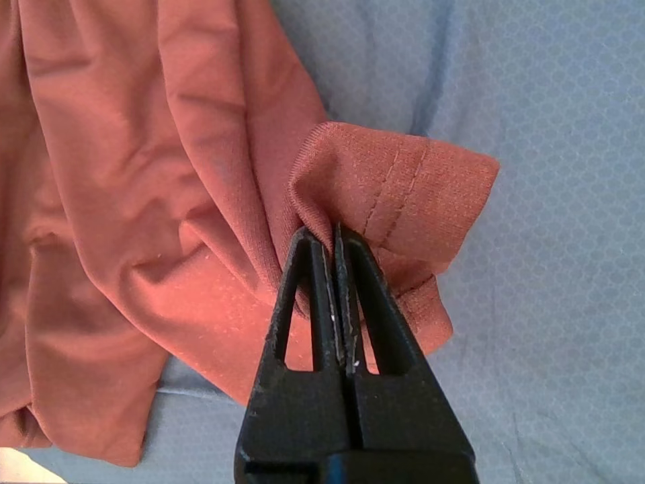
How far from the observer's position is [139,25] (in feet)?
0.876

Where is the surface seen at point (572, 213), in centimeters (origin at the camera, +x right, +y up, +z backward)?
(12.7, 1.5, -22.9)

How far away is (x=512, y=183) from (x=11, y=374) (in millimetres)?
388

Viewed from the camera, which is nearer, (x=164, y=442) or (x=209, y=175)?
(x=209, y=175)

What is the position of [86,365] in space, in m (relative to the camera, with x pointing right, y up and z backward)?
(-0.178, -0.093, -0.310)

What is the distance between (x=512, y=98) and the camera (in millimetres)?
232

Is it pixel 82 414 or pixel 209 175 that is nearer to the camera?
pixel 209 175

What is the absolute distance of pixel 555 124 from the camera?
0.227 m

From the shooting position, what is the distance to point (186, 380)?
1.071ft

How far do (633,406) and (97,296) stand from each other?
1.117 feet

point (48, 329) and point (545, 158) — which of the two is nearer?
point (545, 158)

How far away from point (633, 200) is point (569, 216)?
2.8cm

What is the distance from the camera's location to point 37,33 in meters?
0.274

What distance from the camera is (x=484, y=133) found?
0.776ft

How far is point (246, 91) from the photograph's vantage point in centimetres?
23.6

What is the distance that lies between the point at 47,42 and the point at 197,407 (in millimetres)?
281

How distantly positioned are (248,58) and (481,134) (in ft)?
0.437

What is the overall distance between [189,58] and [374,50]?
0.105 meters

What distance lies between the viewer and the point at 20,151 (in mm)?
320

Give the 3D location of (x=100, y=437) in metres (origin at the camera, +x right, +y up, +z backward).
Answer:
(-0.172, -0.151, -0.318)

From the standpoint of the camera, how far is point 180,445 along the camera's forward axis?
33.3 centimetres
